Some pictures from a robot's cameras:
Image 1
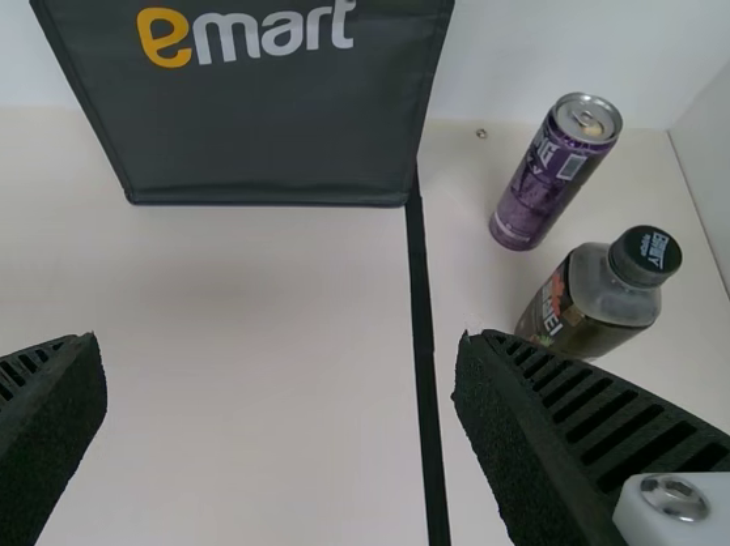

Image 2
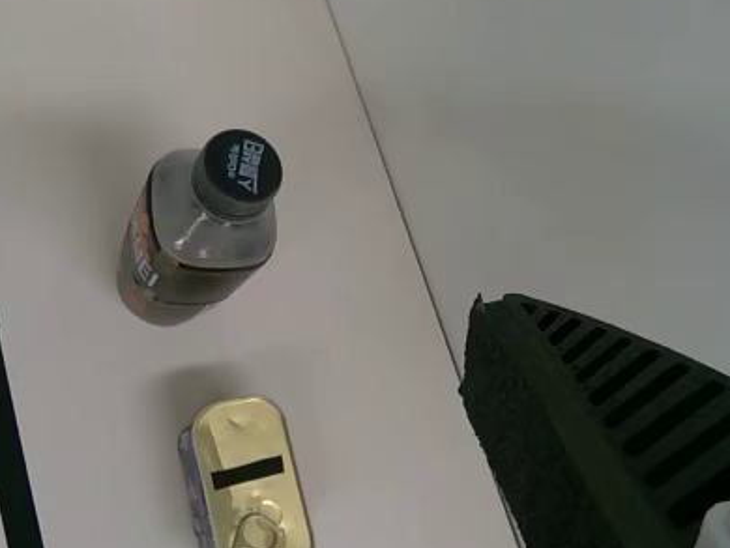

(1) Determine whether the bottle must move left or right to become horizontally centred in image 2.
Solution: right
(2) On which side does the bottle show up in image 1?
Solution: right
